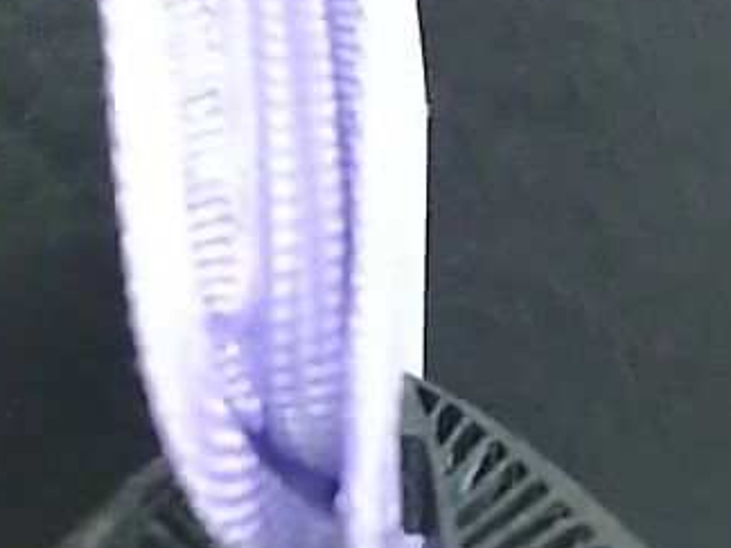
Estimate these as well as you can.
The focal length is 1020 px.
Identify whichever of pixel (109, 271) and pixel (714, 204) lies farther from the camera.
Pixel (714, 204)
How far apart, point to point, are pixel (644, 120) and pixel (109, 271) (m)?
0.173 metres
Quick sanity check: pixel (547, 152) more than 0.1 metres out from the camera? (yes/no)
Yes
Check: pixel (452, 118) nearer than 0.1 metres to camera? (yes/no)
No
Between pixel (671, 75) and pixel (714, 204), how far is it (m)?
0.044 metres
